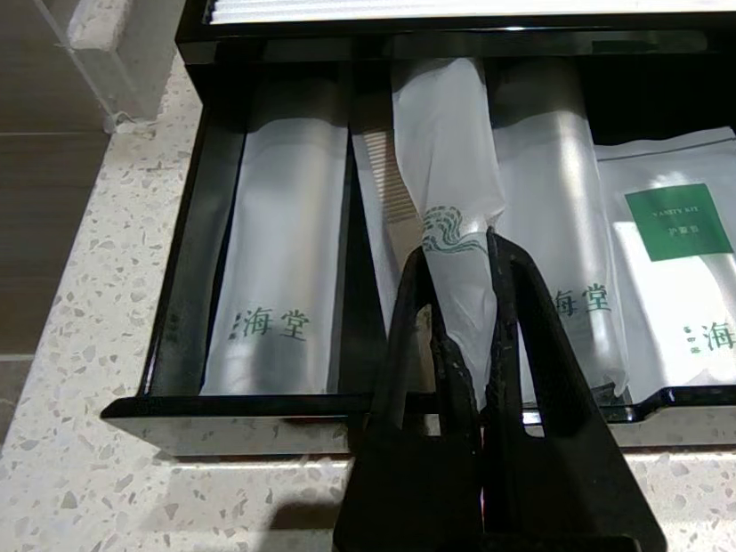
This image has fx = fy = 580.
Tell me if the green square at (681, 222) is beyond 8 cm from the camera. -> yes
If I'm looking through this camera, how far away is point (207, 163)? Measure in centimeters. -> 18.5 cm
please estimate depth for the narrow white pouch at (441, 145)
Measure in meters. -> 0.159 m
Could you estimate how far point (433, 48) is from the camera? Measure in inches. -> 7.1 in
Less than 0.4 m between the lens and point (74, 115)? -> yes
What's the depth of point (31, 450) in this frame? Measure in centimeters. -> 19.1 cm
